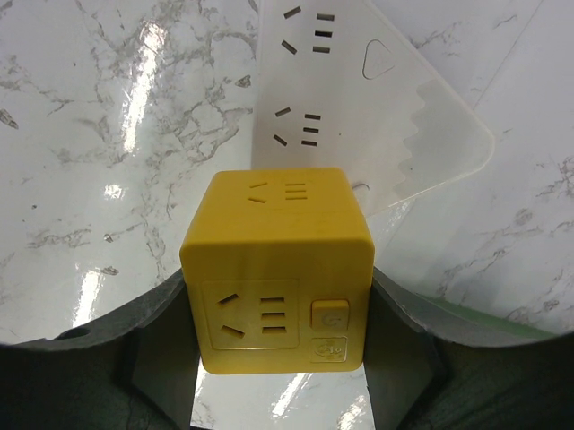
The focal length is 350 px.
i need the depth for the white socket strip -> 7.7 in.
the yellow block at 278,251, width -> 2.3 in.
